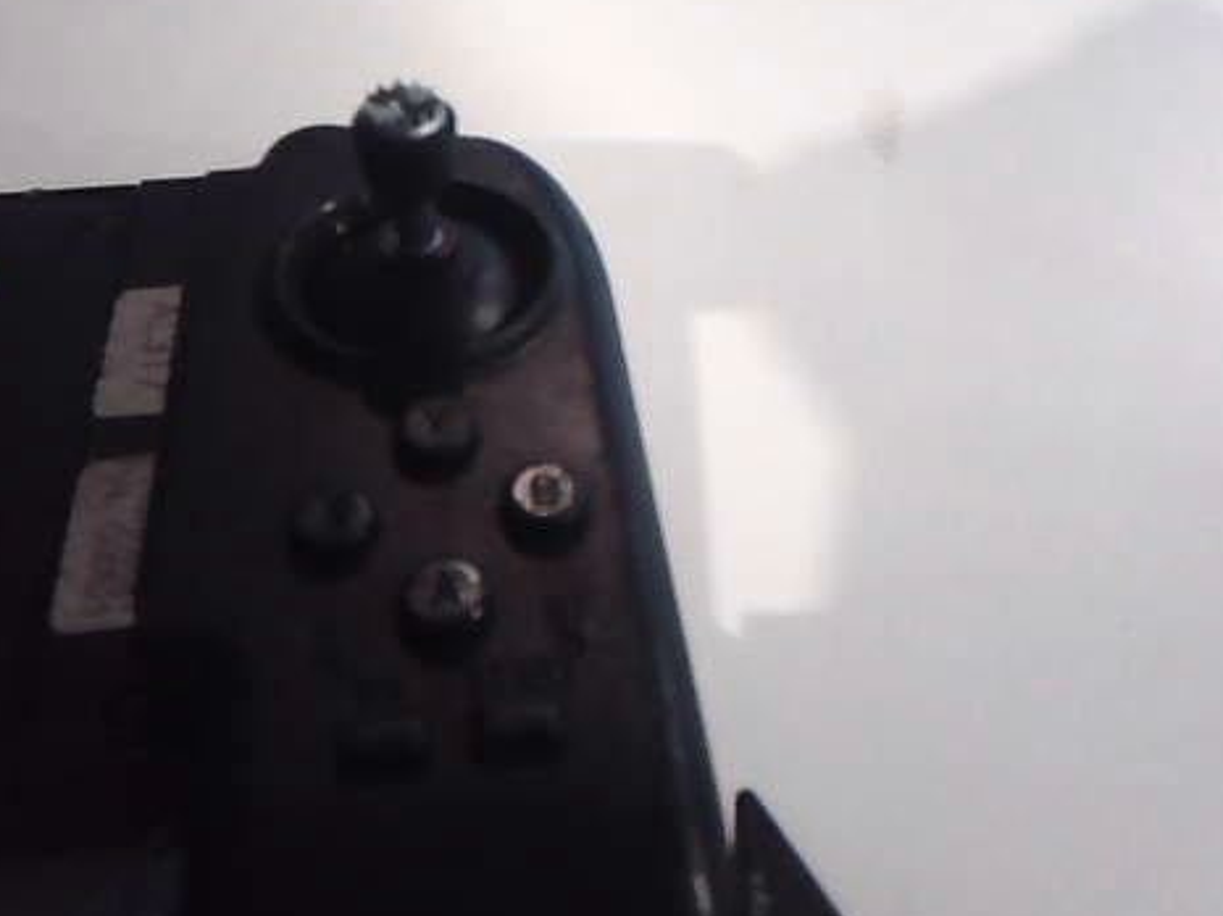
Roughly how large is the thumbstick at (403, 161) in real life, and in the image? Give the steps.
Real size ~ 1.7 cm
Opposite edges: (403, 85), (403, 256)
Size in the image = 256 - 85 = 171 px
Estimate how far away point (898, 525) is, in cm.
15.5
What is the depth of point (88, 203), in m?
0.147
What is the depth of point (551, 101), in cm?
20.1
